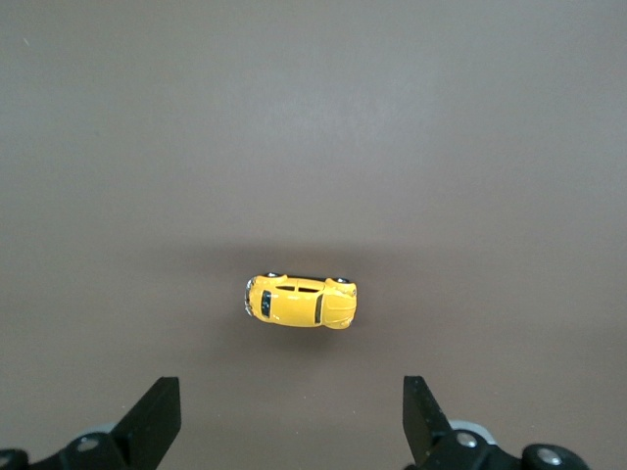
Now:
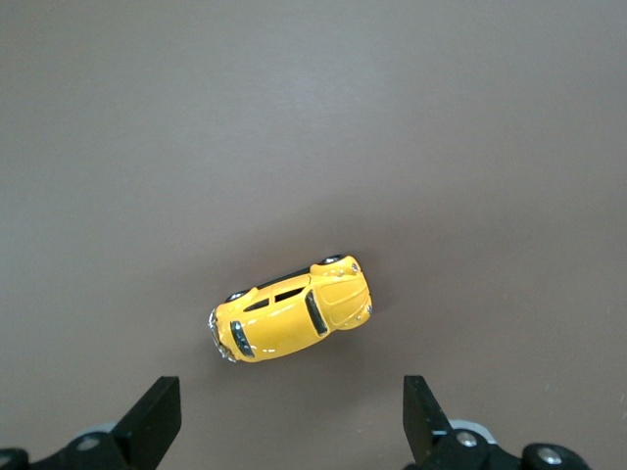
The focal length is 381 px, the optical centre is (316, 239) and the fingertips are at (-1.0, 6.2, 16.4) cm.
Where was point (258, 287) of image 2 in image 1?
[288, 276]
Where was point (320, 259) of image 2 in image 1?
[334, 277]
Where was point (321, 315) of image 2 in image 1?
[321, 312]
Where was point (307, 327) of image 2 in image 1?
[310, 315]
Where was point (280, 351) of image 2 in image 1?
[285, 321]
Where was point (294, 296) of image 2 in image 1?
[311, 292]
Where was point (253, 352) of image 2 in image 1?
[269, 314]
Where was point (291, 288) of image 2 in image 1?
[311, 287]
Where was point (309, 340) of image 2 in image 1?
[306, 323]
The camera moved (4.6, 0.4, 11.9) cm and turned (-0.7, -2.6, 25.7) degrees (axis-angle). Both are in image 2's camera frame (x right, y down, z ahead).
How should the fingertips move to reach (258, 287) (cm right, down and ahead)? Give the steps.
Match in image 1: (288, 276)
Lens distortion: small
Without the rotation = (288, 276) rotated by (0.7, 2.6, -25.7) degrees = (323, 276)
Shift in x = 323 - 258 = 65 px
Pixels from centre = 323 - 316 = 7 px
Depth = (focal length * move right - pixels from centre * move ahead) / shift = (381 * 4.6 - 7 * 11.9) / 65 = (1752.6 - 83.3) / 65 = 1669.3 / 65 = 25.7 cm
Right of the camera = (x - centre x) * depth / focal length = (258 - 316) * 25.7 / 381 = -3.9 cm
Down from the camera = (y - centre y) * depth / focal length = (287 - 239) * 25.7 / 381 = 3.2 cm
Offset = (right, down, depth) - fingertips = (-3.9, 3.2, 25.7) - (-1.0, 6.2, 16.4) = (-2.9, -3.0, 9.3) cm
If I closed now, would that point be between the fingertips? no
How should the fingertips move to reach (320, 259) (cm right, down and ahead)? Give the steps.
Match in image 1: (334, 277)
Lens distortion: small
Without the rotation = (334, 277) rotated by (0.7, 2.6, -25.7) degrees = (365, 257)
Shift in x = 365 - 320 = 45 px
Pixels from centre = 365 - 316 = 49 px
Depth = (focal length * move right - pixels from centre * move ahead) / shift = (381 * 4.6 - 49 * 11.9) / 45 = (1752.6 - 583.1) / 45 = 1169.5 / 45 = 26.0 cm
Right of the camera = (x - centre x) * depth / focal length = (320 - 316) * 26.0 / 381 = 0.3 cm
Down from the camera = (y - centre y) * depth / focal length = (259 - 239) * 26.0 / 381 = 1.4 cm
Offset = (right, down, depth) - fingertips = (0.3, 1.4, 26.0) - (-1.0, 6.2, 16.4) = (1.3, -4.8, 9.6) cm
If I closed now, would that point be between the fingertips? no
